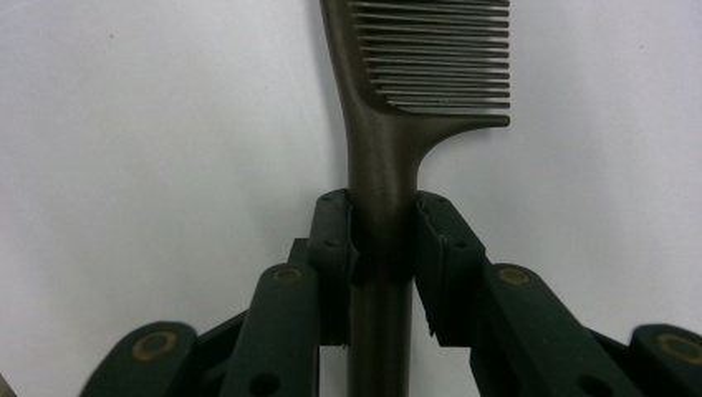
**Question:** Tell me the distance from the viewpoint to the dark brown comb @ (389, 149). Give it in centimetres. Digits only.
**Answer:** 8.2

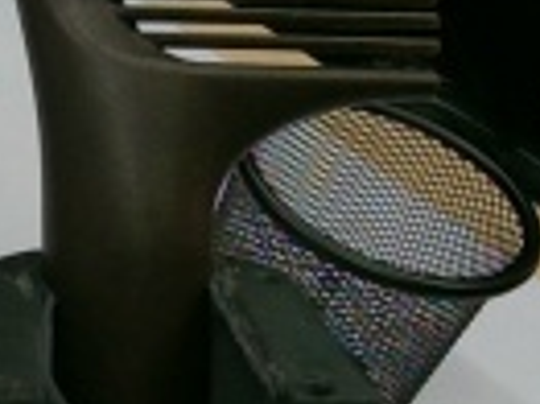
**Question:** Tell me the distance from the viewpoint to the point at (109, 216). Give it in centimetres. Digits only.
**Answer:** 7.8

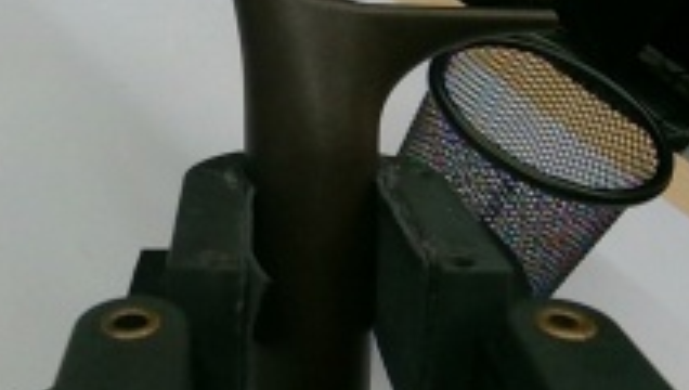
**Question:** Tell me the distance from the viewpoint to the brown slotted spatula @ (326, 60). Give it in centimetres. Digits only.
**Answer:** 7.8

